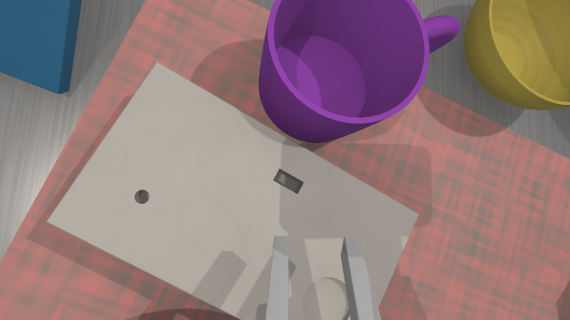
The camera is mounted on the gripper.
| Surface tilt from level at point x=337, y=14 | 87° |
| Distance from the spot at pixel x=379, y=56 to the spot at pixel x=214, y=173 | 4.3 in |
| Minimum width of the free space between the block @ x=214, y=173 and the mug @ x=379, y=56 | 0.3 in |
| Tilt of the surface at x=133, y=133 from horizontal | 0° |
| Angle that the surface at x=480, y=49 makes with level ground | 83° |
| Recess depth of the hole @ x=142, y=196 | 0.4 in |
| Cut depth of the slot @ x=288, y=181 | 0.4 in |
